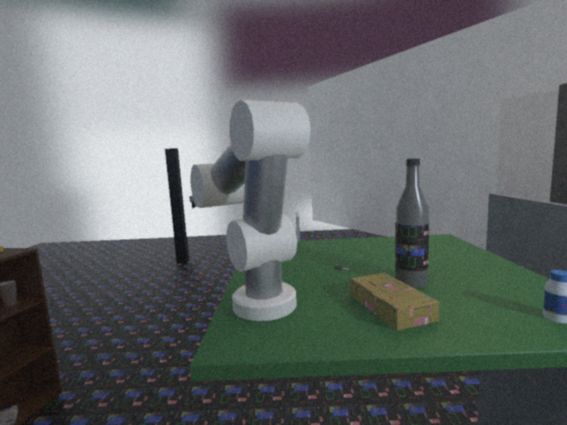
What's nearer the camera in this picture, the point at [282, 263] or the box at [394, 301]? The box at [394, 301] is in front.
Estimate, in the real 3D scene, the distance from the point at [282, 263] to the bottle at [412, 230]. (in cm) 40.7 cm
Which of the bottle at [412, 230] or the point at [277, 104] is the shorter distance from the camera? The point at [277, 104] is nearer.
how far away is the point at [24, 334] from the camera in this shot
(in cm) The camera is 176.9 cm from the point at [24, 334].
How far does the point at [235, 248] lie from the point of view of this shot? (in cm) Maybe 66.3 cm.
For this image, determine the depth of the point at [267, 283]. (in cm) That's 66.1 cm.
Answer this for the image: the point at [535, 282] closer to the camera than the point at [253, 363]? no
